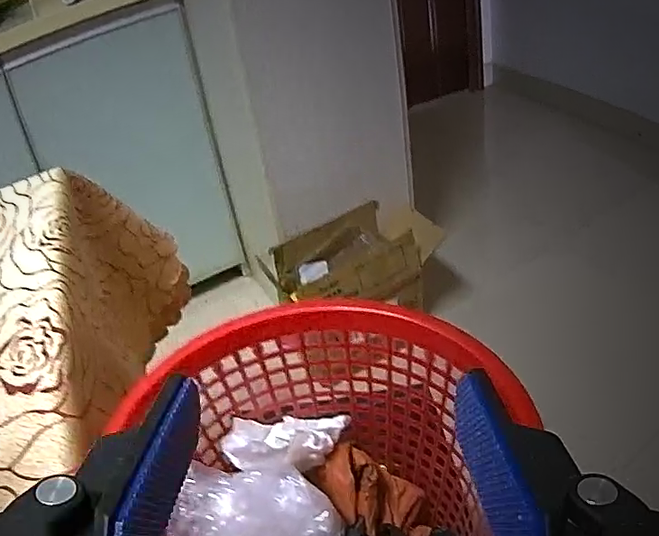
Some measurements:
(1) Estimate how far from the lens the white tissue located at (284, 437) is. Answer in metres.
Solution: 0.314
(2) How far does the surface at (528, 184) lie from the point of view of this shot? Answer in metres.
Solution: 1.613
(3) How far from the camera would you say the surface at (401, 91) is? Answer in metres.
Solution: 1.053
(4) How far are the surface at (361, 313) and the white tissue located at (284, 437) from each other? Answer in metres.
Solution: 0.087
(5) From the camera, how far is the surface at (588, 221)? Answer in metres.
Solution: 1.426
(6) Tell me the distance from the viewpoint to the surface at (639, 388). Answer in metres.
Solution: 0.977
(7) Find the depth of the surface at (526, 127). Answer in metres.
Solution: 1.921
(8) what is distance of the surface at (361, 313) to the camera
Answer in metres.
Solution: 0.299
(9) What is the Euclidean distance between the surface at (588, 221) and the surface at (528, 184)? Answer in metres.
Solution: 0.251
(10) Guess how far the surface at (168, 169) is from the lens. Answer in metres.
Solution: 1.173
